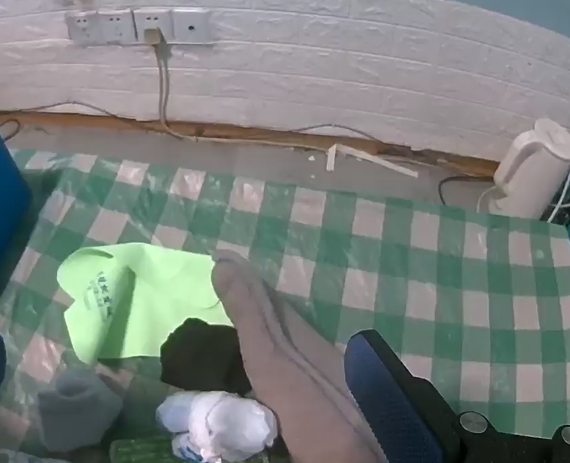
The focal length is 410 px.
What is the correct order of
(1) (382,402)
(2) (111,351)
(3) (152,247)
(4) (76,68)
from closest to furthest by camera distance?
(1) (382,402), (2) (111,351), (3) (152,247), (4) (76,68)

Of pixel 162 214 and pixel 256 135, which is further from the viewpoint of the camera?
pixel 256 135

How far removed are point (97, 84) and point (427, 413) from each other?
1046 millimetres

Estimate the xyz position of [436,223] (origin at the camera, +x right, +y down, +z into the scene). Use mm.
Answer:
(155, -6, 400)

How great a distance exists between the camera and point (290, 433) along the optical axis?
0.712ft

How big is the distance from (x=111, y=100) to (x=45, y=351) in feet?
2.730

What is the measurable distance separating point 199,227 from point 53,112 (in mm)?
881

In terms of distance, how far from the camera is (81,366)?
28.5 cm

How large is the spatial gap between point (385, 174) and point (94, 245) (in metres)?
0.774

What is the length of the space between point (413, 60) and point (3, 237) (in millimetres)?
817

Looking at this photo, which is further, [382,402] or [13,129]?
[13,129]

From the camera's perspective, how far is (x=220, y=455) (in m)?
0.214

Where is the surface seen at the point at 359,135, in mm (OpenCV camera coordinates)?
(188, -227, 983)

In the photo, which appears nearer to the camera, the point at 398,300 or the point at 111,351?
the point at 111,351

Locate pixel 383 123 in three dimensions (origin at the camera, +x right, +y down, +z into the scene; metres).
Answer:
(0.243, -0.250, 0.948)

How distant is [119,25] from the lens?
779 mm

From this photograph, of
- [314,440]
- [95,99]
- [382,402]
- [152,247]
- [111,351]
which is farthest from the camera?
[95,99]

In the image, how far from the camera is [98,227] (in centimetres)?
35.8

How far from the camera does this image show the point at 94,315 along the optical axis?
0.937 ft

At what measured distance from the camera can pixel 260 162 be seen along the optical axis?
97.3cm

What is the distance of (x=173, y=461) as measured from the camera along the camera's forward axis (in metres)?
0.249

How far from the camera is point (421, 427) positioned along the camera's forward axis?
76 mm

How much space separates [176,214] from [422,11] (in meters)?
0.662
